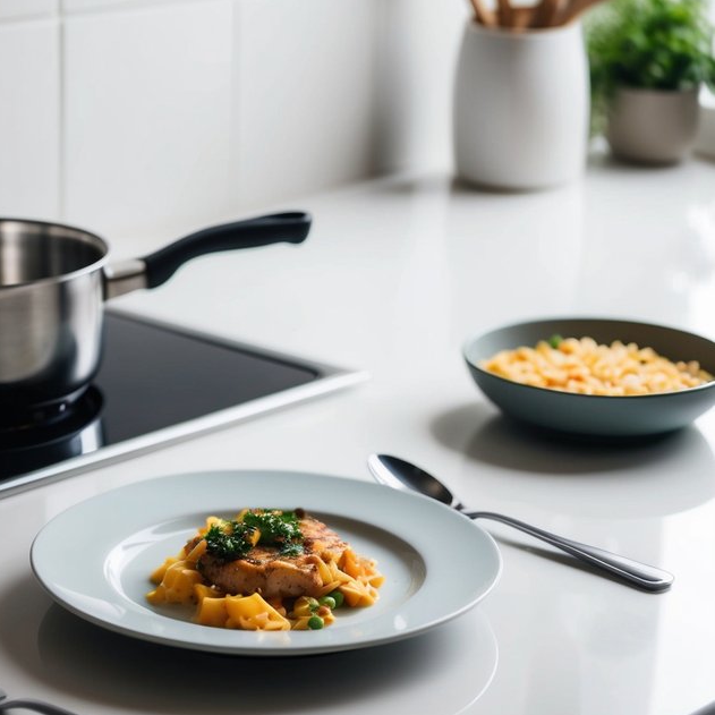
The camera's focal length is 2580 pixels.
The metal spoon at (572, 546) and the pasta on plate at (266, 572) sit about 0.21 m from each other.
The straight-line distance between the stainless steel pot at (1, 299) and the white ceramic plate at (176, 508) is 0.19 m.
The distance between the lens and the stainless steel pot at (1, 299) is 1.60 m.
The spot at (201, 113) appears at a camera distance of 2.25 m.
